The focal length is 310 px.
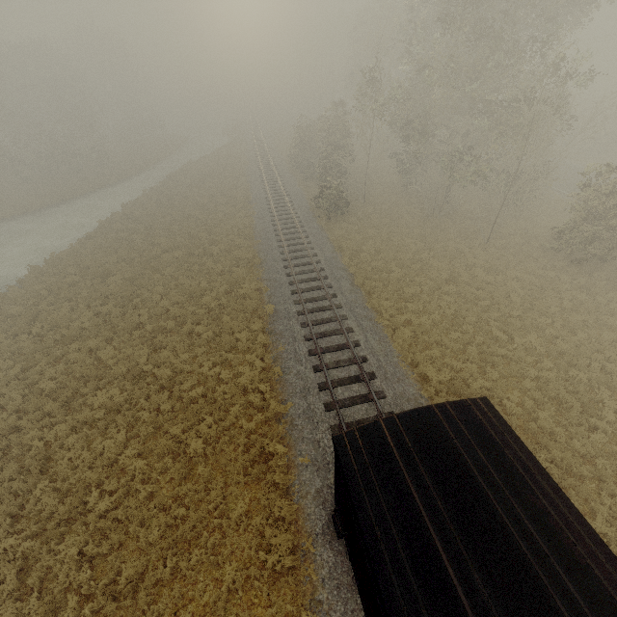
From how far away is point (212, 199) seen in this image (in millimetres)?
33438

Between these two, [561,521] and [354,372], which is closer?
[561,521]

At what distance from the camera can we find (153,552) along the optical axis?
363 inches

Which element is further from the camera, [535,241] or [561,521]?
[535,241]

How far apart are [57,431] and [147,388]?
3.41 m

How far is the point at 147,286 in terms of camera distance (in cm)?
2052

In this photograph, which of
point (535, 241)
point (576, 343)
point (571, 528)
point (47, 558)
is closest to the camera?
point (571, 528)

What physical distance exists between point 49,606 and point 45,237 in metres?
31.0

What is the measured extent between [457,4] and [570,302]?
1844 cm

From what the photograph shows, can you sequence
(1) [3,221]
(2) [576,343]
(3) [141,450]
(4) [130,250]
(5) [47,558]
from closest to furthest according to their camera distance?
1. (5) [47,558]
2. (3) [141,450]
3. (2) [576,343]
4. (4) [130,250]
5. (1) [3,221]

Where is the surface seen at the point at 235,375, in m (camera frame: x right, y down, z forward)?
(-3.43, 3.16, 14.53)

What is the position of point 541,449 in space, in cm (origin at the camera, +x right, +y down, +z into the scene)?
(836, 507, 1108)

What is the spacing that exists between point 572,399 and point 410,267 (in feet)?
36.7

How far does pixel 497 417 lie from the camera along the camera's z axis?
625 cm

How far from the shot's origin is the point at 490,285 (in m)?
18.4

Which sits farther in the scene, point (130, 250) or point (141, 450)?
point (130, 250)

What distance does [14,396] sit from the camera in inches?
546

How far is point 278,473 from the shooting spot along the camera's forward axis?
34.6ft

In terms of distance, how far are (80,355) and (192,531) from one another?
10.7 m

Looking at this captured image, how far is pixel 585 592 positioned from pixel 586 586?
8 cm

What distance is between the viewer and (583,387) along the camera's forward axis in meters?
12.5

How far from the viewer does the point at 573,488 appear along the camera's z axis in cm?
1007
